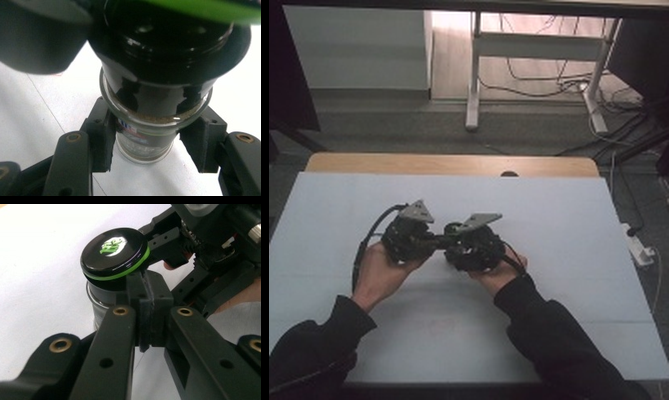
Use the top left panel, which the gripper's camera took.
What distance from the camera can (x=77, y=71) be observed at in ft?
0.541

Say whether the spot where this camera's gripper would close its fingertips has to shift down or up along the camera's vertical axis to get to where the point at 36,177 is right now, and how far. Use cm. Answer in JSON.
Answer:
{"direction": "down", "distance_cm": 2.0}

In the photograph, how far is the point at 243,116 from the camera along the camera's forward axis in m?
0.141

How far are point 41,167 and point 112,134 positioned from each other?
0.031m

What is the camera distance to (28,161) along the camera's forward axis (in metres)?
0.127

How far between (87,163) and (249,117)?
139 millimetres

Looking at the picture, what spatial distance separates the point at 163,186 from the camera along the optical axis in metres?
0.117

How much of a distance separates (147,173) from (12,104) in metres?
0.123

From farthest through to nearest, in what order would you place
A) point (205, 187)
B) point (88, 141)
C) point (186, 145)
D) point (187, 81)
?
point (205, 187) > point (186, 145) > point (88, 141) > point (187, 81)

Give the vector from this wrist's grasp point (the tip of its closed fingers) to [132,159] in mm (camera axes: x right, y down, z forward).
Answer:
(-8, 36, 9)

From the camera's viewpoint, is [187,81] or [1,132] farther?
[1,132]

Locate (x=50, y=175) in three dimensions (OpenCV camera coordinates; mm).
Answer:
(-22, 21, 48)

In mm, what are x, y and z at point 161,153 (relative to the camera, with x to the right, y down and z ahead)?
(17, 30, 96)

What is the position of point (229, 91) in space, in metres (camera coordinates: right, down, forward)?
(0.086, -0.005, 0.152)

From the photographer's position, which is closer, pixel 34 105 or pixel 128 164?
pixel 128 164

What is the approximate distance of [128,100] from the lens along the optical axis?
2.10 inches

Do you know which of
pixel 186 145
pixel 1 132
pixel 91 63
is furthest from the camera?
pixel 91 63

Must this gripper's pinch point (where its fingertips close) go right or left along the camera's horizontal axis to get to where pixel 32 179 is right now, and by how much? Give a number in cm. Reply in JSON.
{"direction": "left", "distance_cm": 4.2}

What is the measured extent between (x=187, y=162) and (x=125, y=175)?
0.045 metres

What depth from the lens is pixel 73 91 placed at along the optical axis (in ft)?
0.508

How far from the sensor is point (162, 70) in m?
0.039

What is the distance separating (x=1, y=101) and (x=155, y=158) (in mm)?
136

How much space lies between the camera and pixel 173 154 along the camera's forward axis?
0.127 metres

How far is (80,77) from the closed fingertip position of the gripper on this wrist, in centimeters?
7.9

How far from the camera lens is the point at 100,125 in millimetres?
71

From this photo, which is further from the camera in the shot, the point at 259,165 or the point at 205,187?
the point at 205,187

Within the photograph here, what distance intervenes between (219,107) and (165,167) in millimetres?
68
